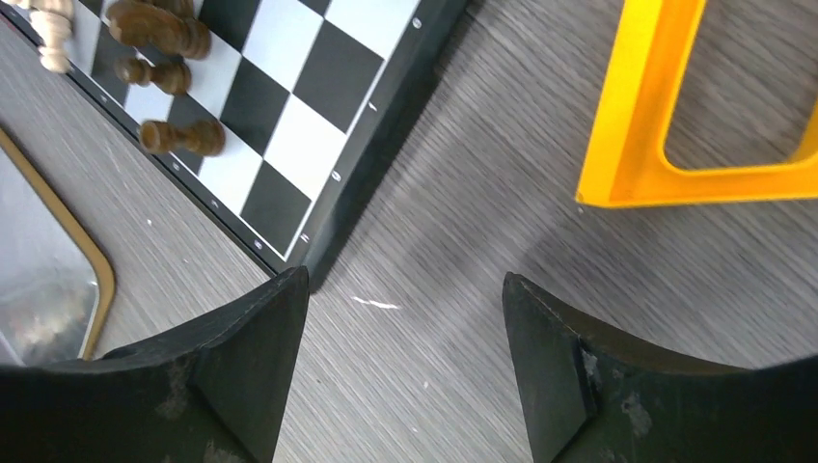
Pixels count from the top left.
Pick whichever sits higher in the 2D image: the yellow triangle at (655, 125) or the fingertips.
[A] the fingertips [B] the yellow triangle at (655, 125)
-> [B]
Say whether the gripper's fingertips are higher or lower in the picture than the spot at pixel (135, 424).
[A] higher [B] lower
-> [A]
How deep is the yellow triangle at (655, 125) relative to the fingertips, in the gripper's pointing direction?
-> 1.7cm
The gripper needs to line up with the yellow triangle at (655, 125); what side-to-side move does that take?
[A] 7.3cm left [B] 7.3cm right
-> [B]
